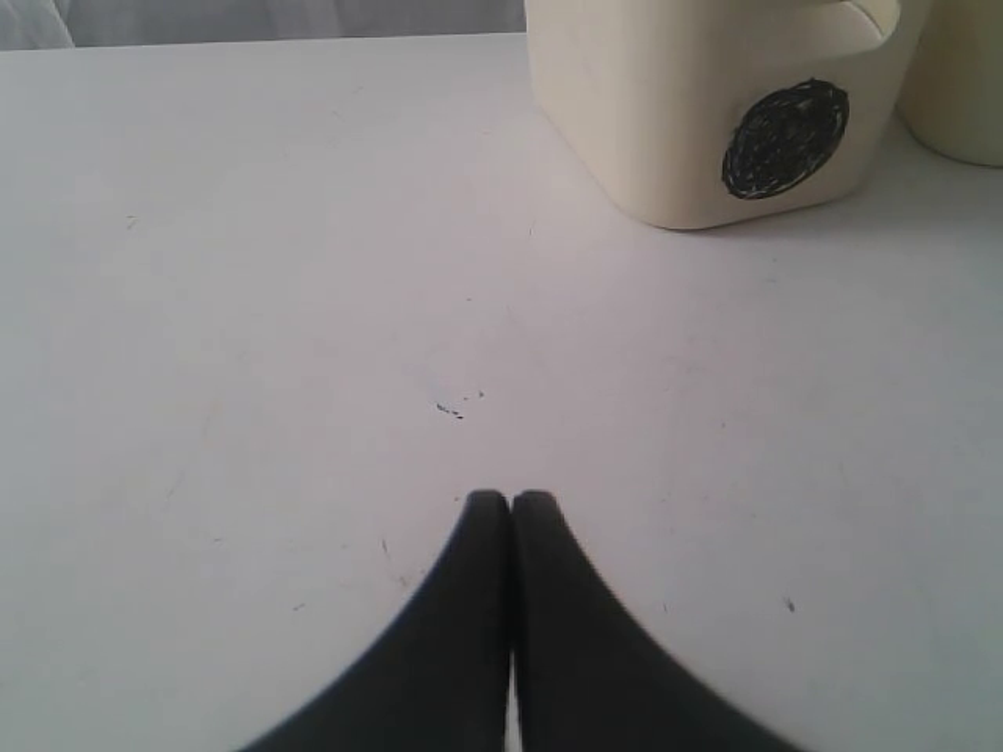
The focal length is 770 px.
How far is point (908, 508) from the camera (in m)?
0.281
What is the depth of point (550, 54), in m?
0.480
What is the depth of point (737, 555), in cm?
26.8
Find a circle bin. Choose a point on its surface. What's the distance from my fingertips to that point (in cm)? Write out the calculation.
Where the fingertips would meet: at (509, 546), depth ~ 12.0 cm
Circle bin: at (721, 110), depth ~ 36.7 cm
Forward = object depth - fingertip depth = 36.7 - 12.0 = 24.7 cm
Right of the fingertips ~ 10.4 cm
Down from the fingertips ~ -14.1 cm
Straight-line distance = sqrt(forward**2 + right**2 + down**2) = sqrt(24.7**2 + 10.4**2 + (-14.1)**2) = 30.3 cm
